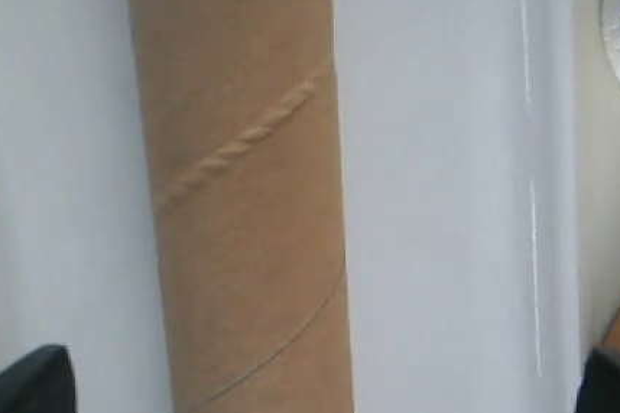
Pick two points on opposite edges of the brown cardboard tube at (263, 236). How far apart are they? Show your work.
Actual size ≈ 4.6 cm
Edge pixels: (158, 242), (343, 232)
Size in the image = √((343 − 158)² + (242 − 232)²) = 185 px
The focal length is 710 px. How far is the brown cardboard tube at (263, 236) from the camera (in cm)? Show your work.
Depth = focal length × actual size ÷ size in the image = 710 × 4.6 ÷ 185 = 17.7 cm
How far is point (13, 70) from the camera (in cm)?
20.1
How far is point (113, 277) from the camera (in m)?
0.216
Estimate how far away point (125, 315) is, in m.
0.219
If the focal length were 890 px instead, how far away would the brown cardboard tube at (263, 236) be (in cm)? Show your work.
Depth = focal length × actual size ÷ size in the image = 890 × 4.6 ÷ 185 = 22.1 cm
